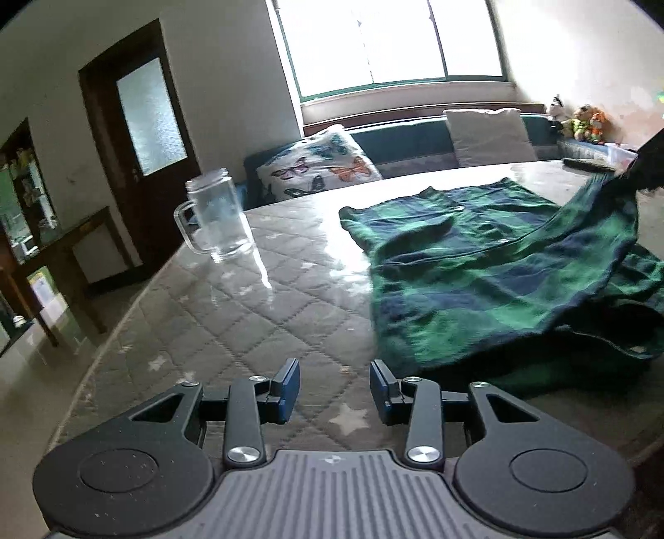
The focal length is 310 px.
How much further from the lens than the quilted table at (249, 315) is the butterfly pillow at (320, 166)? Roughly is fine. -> Just about 4 ft.
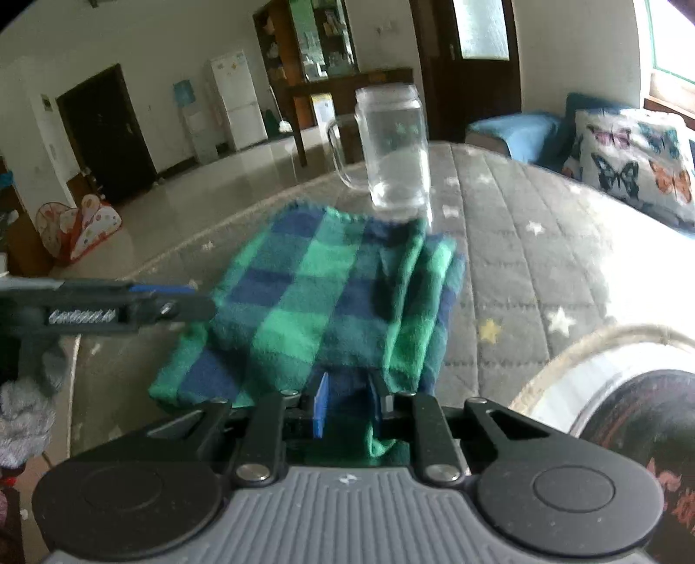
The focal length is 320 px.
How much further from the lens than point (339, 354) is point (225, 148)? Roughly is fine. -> Just about 13 ft.
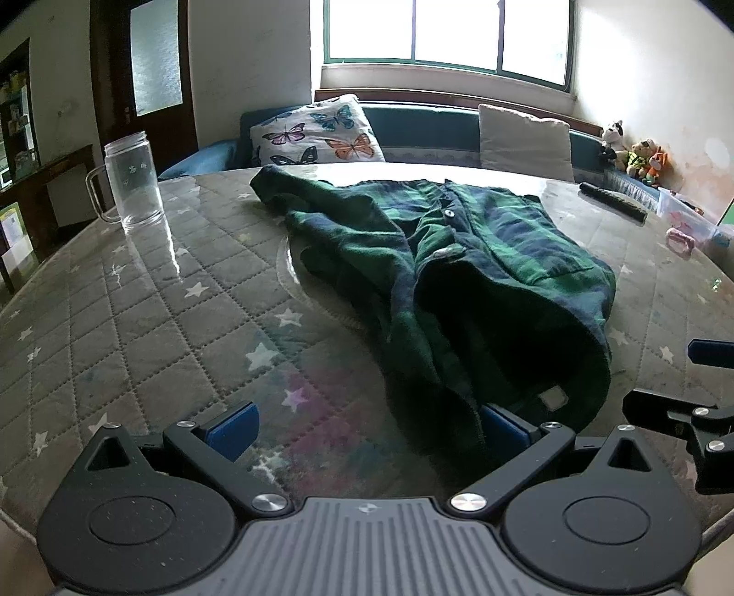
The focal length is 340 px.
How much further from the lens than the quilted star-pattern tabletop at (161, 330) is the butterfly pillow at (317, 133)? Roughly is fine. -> Just about 4 ft.
